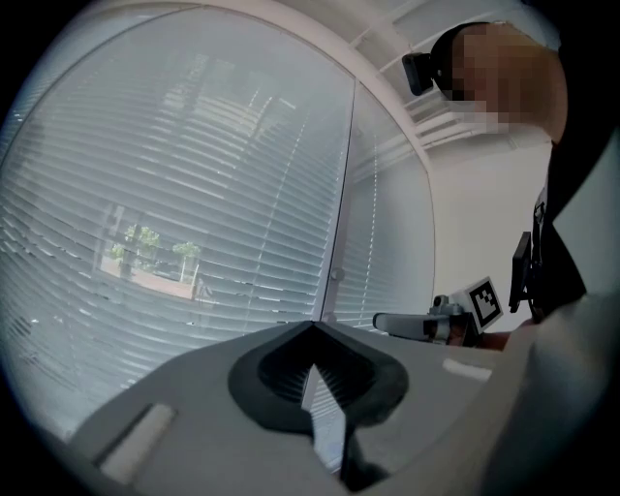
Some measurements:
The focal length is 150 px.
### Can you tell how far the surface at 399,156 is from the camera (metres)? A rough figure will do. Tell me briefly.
Along the camera's viewing axis, the surface at 399,156 is 0.75 m out.

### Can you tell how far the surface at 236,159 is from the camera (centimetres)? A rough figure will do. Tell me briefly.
The surface at 236,159 is at a depth of 25 cm.

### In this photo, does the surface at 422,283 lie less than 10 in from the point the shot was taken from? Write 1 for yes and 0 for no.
0

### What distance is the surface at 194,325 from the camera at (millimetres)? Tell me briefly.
In camera coordinates, the surface at 194,325 has a depth of 187 mm.

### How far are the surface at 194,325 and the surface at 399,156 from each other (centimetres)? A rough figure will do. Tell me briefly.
The real-world distance between the surface at 194,325 and the surface at 399,156 is approximately 116 cm.

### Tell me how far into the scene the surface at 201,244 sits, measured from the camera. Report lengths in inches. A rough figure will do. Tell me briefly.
From the viewpoint of this photo, the surface at 201,244 is 8 in away.

